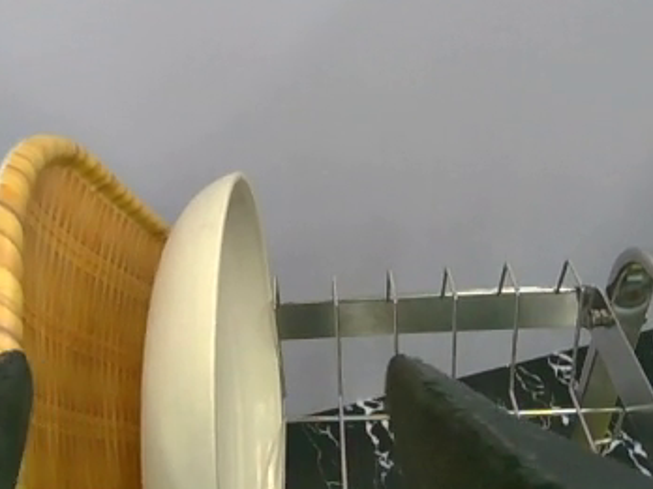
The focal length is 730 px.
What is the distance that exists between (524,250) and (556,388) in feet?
0.572

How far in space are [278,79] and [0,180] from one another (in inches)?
14.06

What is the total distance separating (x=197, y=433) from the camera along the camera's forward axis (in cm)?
19.1

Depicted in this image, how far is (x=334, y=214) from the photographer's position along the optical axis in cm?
64.1

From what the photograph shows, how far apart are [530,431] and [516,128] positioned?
57.4 cm

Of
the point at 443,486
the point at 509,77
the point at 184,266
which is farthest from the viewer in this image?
the point at 509,77

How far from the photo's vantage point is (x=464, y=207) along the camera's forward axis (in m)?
0.684

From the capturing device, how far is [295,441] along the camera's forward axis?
77.1 centimetres

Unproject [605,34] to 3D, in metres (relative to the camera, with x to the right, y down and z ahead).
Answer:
(0.218, -0.166, 0.621)

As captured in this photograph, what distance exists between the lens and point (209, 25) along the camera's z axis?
507mm

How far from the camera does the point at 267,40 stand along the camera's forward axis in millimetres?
527

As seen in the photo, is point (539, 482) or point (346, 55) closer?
point (539, 482)

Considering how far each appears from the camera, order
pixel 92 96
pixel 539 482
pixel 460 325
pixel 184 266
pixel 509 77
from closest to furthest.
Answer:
1. pixel 539 482
2. pixel 184 266
3. pixel 460 325
4. pixel 92 96
5. pixel 509 77

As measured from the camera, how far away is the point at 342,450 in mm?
734

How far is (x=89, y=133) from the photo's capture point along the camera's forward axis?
1.712 ft

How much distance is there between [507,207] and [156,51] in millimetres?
358

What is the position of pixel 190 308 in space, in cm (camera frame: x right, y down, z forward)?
(-3.9, 1.8, 20.6)

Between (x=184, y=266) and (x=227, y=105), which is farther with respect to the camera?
(x=227, y=105)

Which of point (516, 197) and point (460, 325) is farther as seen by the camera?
point (516, 197)

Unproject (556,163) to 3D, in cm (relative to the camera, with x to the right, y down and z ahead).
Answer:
(20.2, -7.1, 68.8)

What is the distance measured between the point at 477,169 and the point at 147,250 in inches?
15.79

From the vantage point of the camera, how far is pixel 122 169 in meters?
0.549

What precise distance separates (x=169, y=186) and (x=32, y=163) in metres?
0.347
